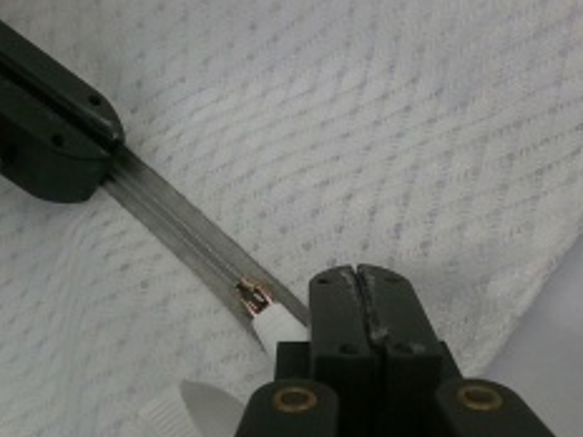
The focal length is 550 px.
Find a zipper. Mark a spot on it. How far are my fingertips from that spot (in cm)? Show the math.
Where the fingertips would meet: at (366, 327), depth ≈ 11.2 cm
Zipper: at (239, 282), depth ≈ 12.5 cm
Ahead = object depth − fingertip depth = 12.5 − 11.2 = 1.3 cm
Right of the fingertips ≈ -2.8 cm
Down from the fingertips ≈ -1.0 cm
Straight-line distance = √(ahead² + right² + down²) = √(1.3² + (-2.8)² + (-1.0)²) = 3.2 cm
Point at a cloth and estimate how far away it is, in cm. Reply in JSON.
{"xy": [408, 134], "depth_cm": 12.7}
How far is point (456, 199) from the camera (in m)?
0.118
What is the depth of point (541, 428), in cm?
6.3
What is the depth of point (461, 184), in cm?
11.9
